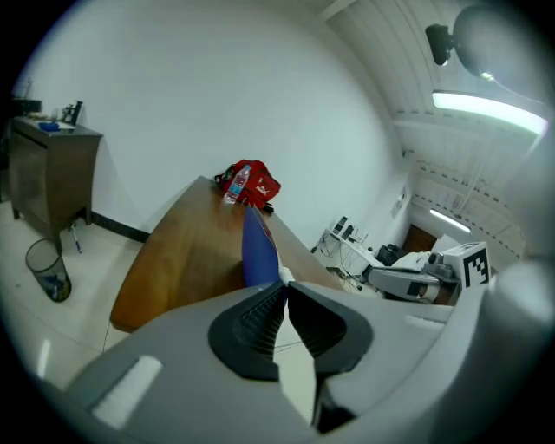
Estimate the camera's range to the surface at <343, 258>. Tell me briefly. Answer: Somewhere near 2.02 meters.
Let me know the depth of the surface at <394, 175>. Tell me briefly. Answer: The surface at <394, 175> sits about 1.89 meters away.
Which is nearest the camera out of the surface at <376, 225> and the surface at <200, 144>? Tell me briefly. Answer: The surface at <200, 144> is the nearer one.
